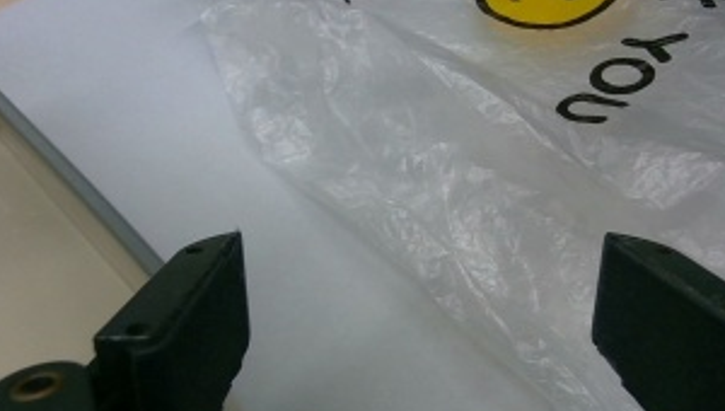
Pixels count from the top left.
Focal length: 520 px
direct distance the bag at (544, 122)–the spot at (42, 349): 9.7 inches.
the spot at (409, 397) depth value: 7.4 inches.
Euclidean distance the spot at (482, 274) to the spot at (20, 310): 7.6 inches.
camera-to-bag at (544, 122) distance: 10.4 inches.
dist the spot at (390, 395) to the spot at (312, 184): 4.1 inches.
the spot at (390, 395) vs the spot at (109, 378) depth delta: 4.8 inches.
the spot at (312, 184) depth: 9.8 inches.
